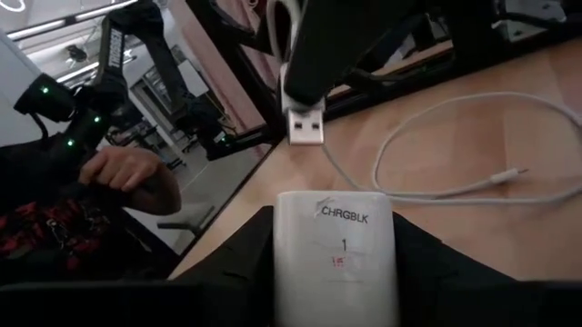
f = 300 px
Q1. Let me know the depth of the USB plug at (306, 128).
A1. 0.129 m

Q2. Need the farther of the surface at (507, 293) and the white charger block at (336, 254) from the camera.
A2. The white charger block at (336, 254)

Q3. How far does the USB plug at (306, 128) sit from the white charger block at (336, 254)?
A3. 0.070 m

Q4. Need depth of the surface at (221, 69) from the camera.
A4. 2.467 m

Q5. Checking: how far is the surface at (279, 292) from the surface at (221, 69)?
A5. 2.608 m

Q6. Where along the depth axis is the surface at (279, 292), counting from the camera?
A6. 0.071 m

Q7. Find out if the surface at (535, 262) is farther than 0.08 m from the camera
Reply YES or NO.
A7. YES

